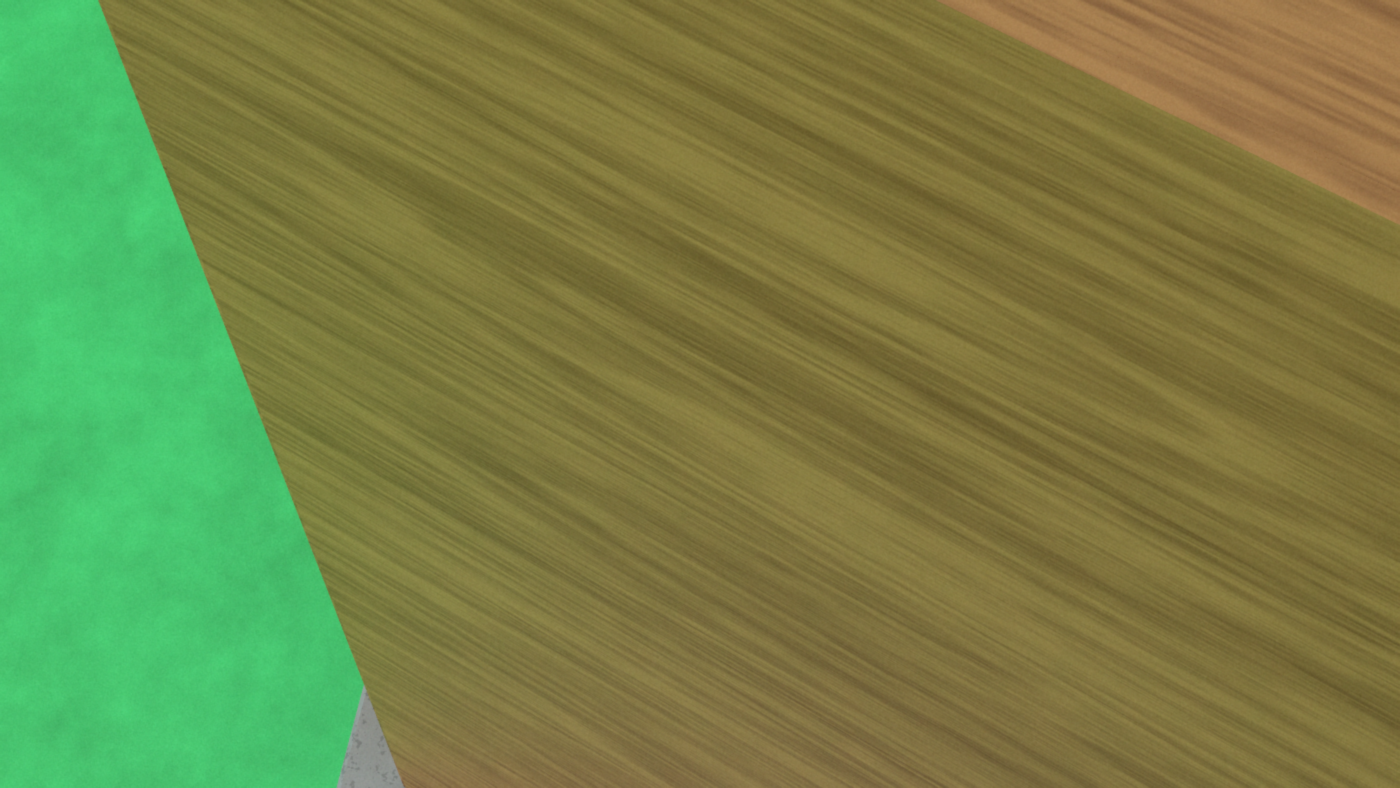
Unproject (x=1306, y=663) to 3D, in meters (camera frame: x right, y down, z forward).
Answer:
(0.096, 0.043, 0.355)

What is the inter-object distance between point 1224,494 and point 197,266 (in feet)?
4.76

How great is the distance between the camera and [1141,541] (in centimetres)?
35.3

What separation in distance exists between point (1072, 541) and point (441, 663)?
32.5cm

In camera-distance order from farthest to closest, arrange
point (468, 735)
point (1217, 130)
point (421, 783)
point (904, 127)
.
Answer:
point (421, 783), point (468, 735), point (904, 127), point (1217, 130)

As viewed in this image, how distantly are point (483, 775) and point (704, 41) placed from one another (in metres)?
0.47

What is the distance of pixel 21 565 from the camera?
5.212 feet

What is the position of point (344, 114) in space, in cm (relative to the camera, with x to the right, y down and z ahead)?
(-6.2, -4.9, 39.0)

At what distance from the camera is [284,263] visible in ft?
1.52

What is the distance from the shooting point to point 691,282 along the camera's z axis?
367 mm

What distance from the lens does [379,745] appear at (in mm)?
858

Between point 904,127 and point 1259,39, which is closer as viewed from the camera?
point 1259,39

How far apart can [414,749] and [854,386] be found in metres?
0.44

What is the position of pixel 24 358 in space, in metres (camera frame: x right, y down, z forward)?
(-0.501, -0.026, 1.665)

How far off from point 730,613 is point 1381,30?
24.6 cm

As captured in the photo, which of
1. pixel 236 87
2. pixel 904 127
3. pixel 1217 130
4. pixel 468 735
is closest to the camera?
pixel 1217 130

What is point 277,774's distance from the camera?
1.52 meters

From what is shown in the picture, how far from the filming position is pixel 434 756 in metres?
0.76

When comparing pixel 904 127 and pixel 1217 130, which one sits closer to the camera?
pixel 1217 130

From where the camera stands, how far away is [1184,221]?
27.8 cm

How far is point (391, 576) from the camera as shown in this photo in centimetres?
61.1

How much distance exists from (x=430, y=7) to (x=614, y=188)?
0.133ft

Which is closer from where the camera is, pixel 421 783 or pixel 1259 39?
pixel 1259 39
